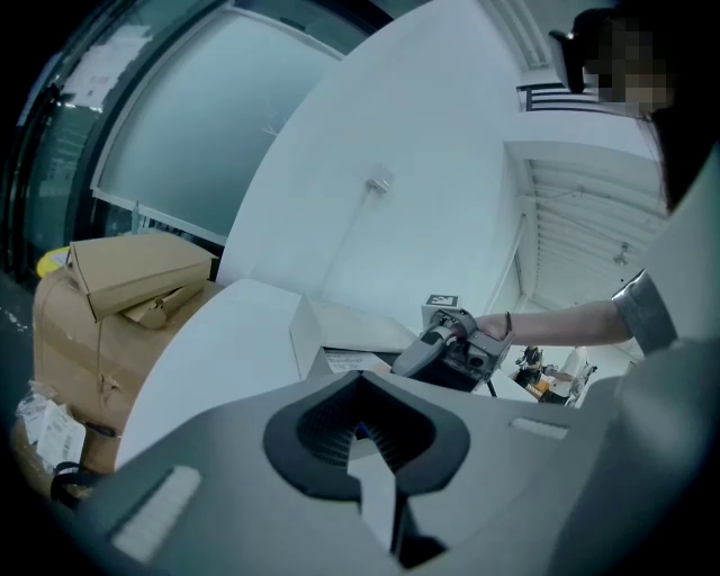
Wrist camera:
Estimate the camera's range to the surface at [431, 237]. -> 80 cm.
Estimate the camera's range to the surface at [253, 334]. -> 26 cm.
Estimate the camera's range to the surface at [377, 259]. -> 69 cm.
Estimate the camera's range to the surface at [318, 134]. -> 40 cm.
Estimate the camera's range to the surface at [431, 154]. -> 62 cm.
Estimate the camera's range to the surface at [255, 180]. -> 38 cm.
